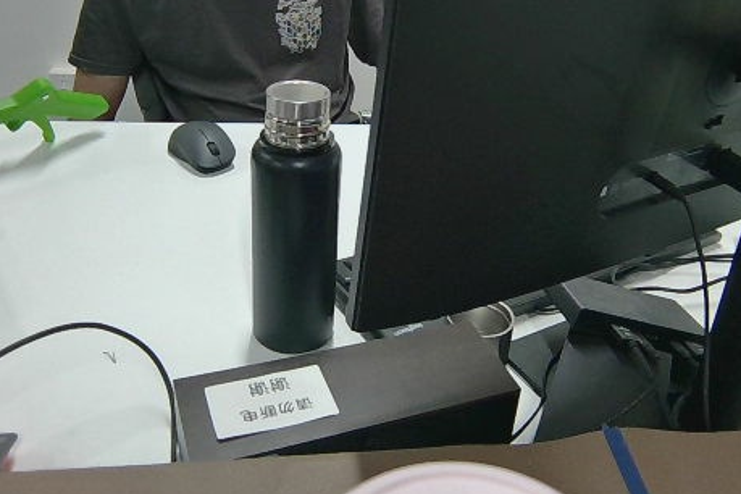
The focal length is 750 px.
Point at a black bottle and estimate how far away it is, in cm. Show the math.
Pixel: (296, 154)
Endpoints: (252, 217), (336, 217)
Size in the image = 336 - 252 = 84 px
True size ≈ 6.6 cm
Distance from the camera = focal length · true size / size in the image = 750 · 6.6 / 84 = 58.9 cm
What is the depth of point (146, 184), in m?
0.874
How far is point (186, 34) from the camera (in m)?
1.226
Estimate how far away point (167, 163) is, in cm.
92.3
